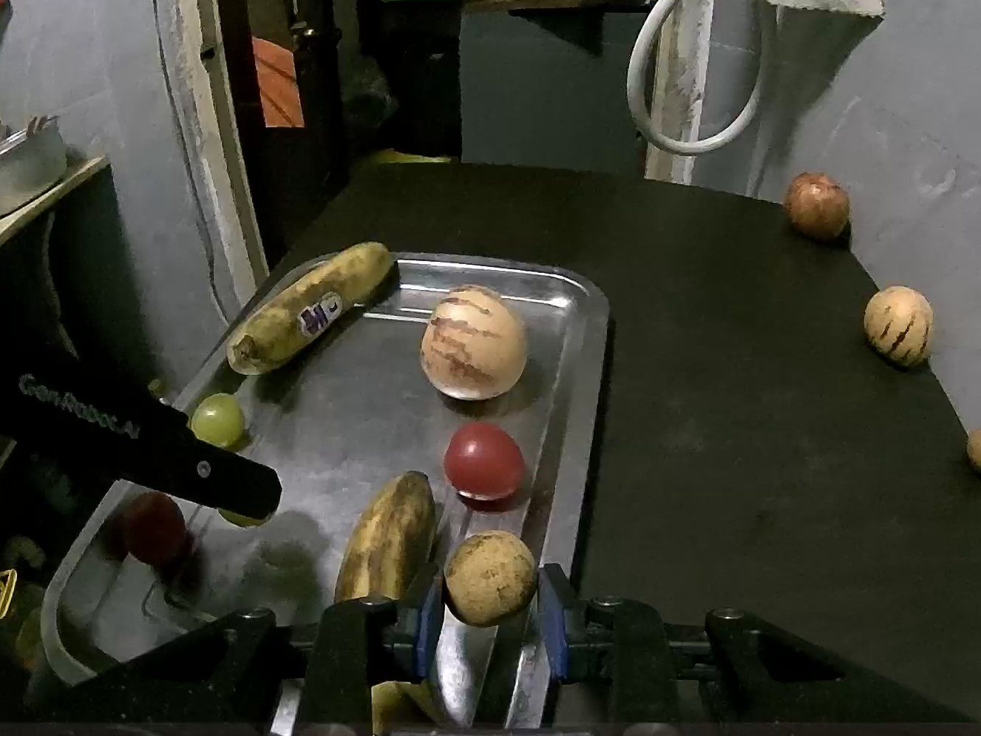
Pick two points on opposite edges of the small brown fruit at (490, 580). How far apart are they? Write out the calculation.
Actual span ≈ 2.4 cm
Edges: (469, 536), (509, 617)
Span in the image = √((509 - 469)² + (617 - 536)²) = 90 px
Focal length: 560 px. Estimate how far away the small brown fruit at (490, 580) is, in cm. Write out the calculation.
Depth = focal length × actual span / span in the image = 560 × 2.4 / 90 = 14.9 cm
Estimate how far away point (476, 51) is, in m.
0.90
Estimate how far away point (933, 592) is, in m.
0.19
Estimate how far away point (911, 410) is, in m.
0.27
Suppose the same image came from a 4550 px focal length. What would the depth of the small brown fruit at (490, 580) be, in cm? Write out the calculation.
Depth = focal length × actual span / span in the image = 4550 × 2.4 / 90 = 121.3 cm
